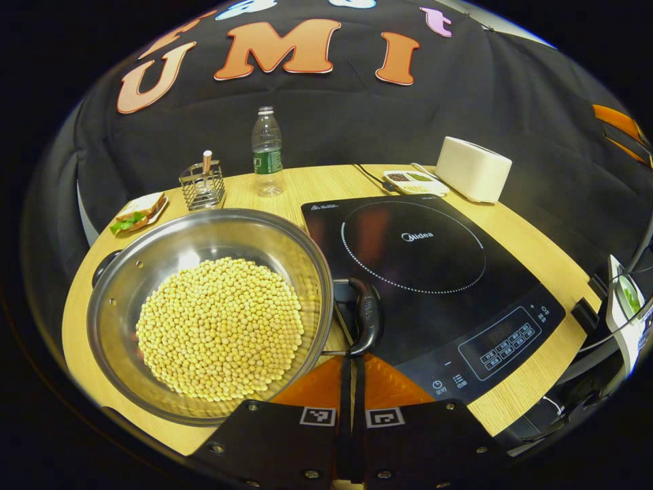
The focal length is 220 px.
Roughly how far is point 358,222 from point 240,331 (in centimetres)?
20.3

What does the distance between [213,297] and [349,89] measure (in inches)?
29.30

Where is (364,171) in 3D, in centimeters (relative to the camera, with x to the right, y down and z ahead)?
(11.0, -25.4, 61.5)

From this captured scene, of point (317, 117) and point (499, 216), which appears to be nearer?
point (499, 216)

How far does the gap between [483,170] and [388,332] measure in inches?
18.77

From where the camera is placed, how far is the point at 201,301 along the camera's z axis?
215mm

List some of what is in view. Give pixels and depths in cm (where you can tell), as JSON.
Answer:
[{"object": "steel pot", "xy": [116, 299]}, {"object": "water bottle", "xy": [267, 152]}, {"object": "sandwich", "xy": [140, 213]}, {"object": "wire holder", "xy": [203, 186]}, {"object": "white toaster", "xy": [473, 169], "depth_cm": 40.4}, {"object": "black induction cooktop", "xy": [429, 272], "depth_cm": 20.4}]

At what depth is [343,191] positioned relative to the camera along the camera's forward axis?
50.5cm

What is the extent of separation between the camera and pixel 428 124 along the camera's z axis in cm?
58.4

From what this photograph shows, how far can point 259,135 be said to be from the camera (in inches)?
14.85

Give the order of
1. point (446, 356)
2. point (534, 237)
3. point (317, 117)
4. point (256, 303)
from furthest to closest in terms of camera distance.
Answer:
point (317, 117) > point (534, 237) > point (256, 303) > point (446, 356)

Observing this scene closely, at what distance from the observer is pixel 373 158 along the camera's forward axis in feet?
2.362

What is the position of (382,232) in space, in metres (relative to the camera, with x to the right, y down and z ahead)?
(0.069, -0.018, 0.260)

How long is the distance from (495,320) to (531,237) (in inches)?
14.51

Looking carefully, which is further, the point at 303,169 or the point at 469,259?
the point at 303,169

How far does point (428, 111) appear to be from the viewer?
550 millimetres

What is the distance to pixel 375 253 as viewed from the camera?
22.9 cm

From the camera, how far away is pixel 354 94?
1.818ft
